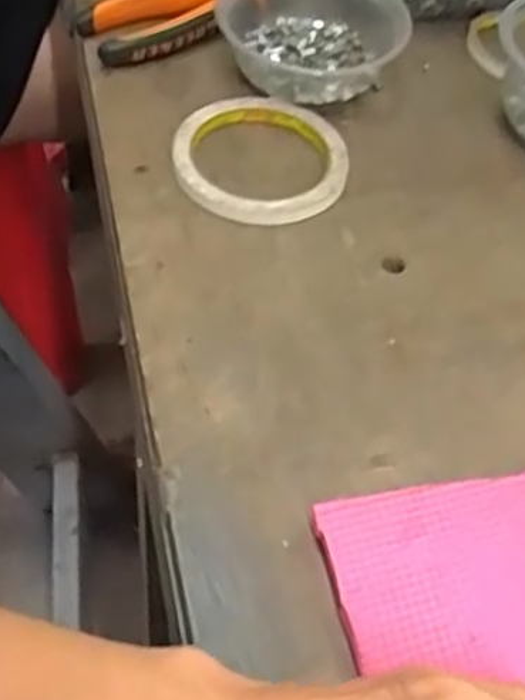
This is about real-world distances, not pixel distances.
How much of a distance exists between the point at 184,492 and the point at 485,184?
265 millimetres

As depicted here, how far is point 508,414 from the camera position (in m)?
0.44

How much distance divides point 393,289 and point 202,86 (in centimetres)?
18.6

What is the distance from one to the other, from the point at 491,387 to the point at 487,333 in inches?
1.19

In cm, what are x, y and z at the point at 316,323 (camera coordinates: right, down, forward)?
(2.7, -1.3, 46.2)

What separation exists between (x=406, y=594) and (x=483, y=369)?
0.13 metres

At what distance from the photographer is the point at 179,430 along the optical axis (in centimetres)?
41.6

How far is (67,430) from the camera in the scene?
0.96 m

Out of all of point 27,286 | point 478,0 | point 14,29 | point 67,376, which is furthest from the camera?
point 27,286

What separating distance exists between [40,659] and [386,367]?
0.21 m

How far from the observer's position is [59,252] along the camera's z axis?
1.45m

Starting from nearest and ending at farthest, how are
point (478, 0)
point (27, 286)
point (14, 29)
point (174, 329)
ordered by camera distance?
point (174, 329), point (478, 0), point (14, 29), point (27, 286)

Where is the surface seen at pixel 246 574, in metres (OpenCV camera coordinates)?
(-0.006, 0.089, 0.378)

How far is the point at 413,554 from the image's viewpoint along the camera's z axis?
37.6 centimetres

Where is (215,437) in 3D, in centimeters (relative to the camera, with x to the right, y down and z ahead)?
(-2.1, 3.8, 41.4)

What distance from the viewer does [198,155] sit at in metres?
0.53

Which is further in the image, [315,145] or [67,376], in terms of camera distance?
[67,376]

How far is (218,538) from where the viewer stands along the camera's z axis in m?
0.39

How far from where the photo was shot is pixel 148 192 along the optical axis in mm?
508

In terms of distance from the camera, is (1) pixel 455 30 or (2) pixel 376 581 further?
(1) pixel 455 30

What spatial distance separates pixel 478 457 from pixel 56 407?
0.58 metres

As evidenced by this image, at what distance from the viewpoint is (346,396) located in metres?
0.44

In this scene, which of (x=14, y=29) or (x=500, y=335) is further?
(x=14, y=29)
